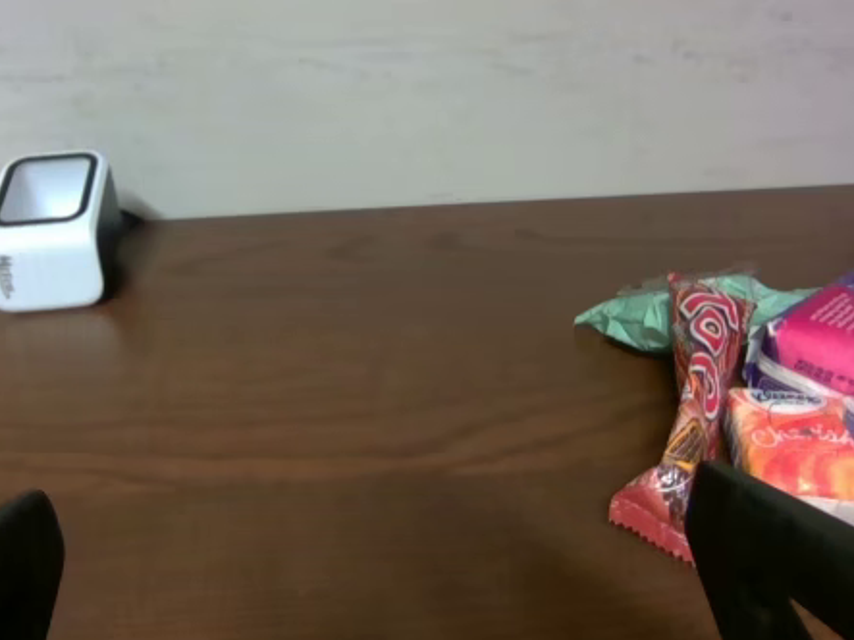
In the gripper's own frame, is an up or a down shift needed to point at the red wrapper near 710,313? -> down
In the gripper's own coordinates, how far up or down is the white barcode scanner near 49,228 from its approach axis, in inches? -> down: 2.4 inches
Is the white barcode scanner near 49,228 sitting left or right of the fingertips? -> left
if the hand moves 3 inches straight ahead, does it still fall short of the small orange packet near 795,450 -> yes
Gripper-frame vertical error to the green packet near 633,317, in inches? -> down: 3.8 inches
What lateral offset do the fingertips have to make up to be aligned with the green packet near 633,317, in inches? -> right: 6.7 inches
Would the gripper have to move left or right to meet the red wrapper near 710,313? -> right
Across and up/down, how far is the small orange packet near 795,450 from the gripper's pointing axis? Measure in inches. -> right: 8.0 inches; down: 4.3 inches
